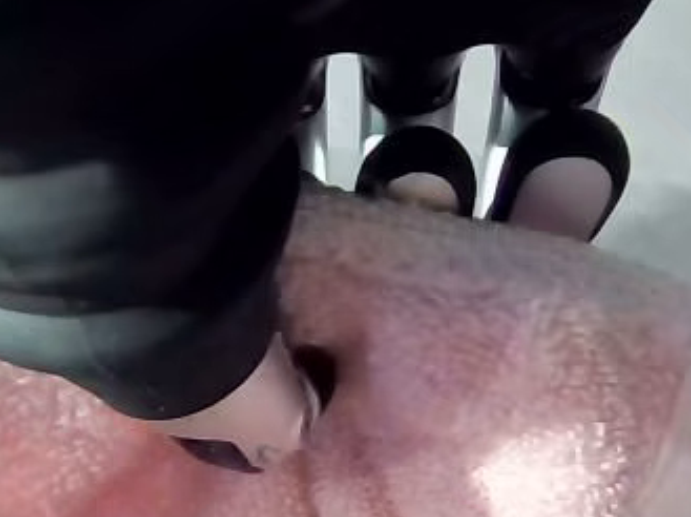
Along the camera's viewing axis, point (305, 408) is 12.0cm out.
In this image, the depth of point (387, 66) is roughly 13.3cm.
Point (645, 202) has a depth from the camera of 19.8cm.
Between point (509, 192) and point (192, 322), the object deeper in the scene is point (509, 192).
Point (509, 192) and point (685, 131) are 11.0cm apart.
The range from the camera to point (301, 97) is 6.4cm.
A straight line from point (387, 66) to point (301, 97) would be 7.3cm long.
Point (685, 131) appears at a camera distance of 21.7cm.
